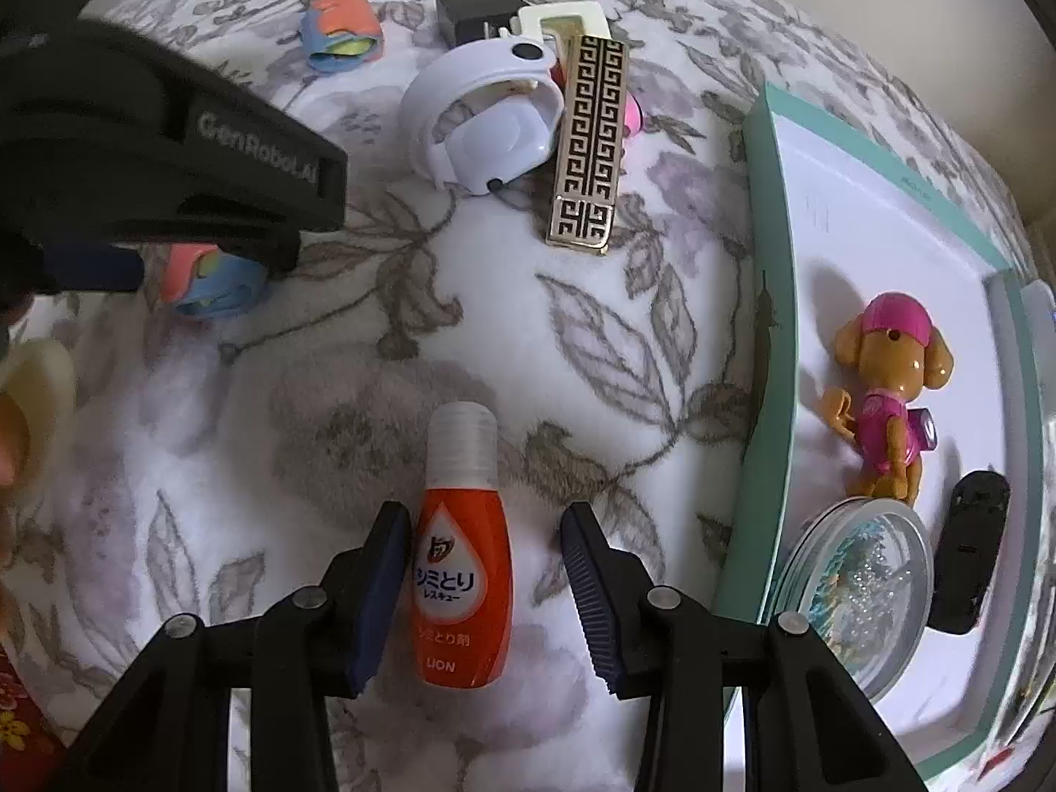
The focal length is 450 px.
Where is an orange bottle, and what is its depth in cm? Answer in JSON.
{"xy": [463, 581], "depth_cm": 10.0}
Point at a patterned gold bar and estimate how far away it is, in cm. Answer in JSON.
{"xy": [597, 65], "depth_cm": 11.6}
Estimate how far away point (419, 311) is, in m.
0.140
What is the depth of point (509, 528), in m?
0.123
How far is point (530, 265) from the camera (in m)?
0.144
